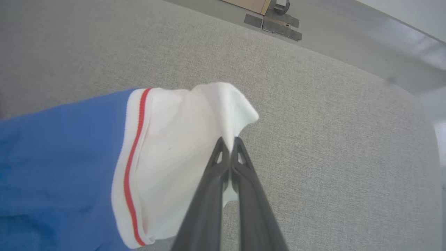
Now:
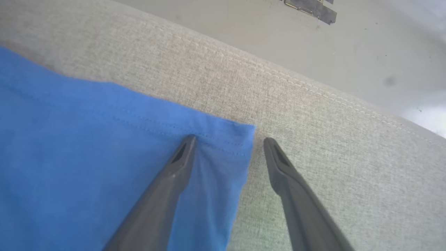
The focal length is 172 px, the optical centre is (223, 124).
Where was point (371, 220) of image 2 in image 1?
[300, 80]
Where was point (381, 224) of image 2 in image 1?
[308, 84]
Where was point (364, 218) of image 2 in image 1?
[295, 78]
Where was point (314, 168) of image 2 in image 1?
[261, 52]
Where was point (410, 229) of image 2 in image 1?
[334, 93]
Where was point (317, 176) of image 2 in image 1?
[264, 56]
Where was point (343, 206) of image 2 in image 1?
[280, 70]
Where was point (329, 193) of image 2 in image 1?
[271, 63]
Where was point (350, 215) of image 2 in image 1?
[285, 75]
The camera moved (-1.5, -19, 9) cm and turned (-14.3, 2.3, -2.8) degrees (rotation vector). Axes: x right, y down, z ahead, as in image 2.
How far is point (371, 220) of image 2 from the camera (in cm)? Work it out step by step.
In image 1: (300, 80)
Lens distortion: too large to triangulate
Depth ≈ 13.1 cm
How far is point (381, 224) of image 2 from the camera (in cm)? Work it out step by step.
In image 1: (308, 84)
Lens distortion: too large to triangulate
Depth ≈ 13.4 cm
